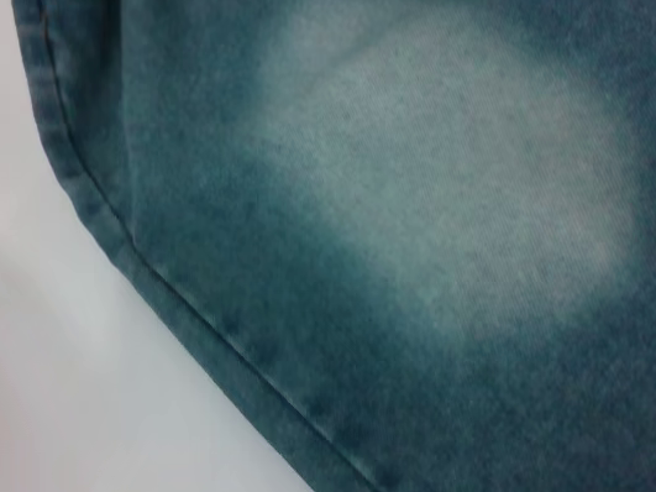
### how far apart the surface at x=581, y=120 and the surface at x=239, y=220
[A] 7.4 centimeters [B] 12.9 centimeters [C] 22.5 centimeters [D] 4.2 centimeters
[B] 12.9 centimeters

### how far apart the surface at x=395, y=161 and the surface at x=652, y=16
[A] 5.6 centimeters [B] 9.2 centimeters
[B] 9.2 centimeters

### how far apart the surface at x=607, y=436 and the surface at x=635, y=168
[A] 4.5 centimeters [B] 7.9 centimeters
[B] 7.9 centimeters

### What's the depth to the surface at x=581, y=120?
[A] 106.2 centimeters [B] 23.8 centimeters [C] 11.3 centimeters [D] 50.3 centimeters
[B] 23.8 centimeters

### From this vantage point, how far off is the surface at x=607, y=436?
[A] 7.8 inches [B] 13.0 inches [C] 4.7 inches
[A] 7.8 inches

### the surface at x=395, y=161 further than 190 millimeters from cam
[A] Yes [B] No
[A] Yes

